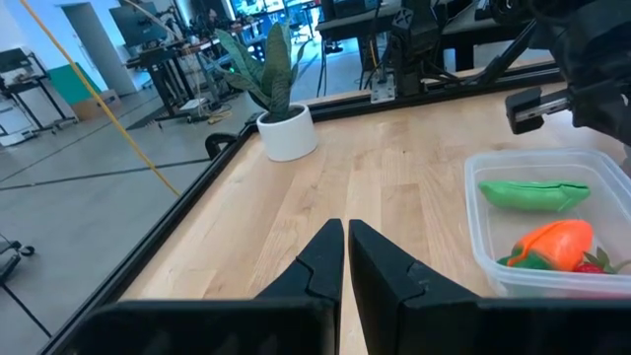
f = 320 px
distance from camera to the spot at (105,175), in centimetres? Approx. 310.5 centimetres.
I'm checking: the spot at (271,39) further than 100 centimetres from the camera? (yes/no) No.
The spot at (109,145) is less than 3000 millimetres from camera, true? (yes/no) No.
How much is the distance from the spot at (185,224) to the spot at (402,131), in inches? Approx. 15.0 inches.
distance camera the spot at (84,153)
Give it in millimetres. Approx. 3930 millimetres.
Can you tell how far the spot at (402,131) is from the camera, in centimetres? Approx. 55.3 centimetres.
